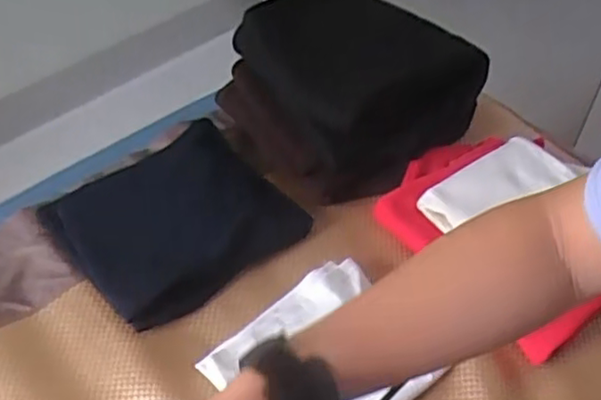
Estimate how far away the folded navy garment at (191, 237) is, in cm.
77.1
